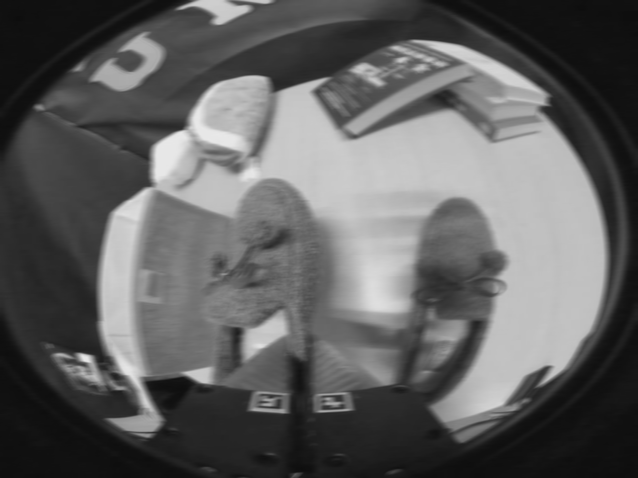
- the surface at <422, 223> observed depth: 23.4 cm
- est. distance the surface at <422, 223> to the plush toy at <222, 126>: 35.6 cm
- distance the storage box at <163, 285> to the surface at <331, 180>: 27.4 cm
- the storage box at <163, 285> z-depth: 19.1 cm
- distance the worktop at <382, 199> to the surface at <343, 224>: 6.3 cm
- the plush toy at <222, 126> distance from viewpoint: 29.3 cm
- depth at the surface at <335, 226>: 27.3 cm
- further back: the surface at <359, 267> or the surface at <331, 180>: the surface at <331, 180>
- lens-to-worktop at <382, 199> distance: 26.1 cm
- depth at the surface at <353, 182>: 28.4 cm
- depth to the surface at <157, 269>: 18.8 cm
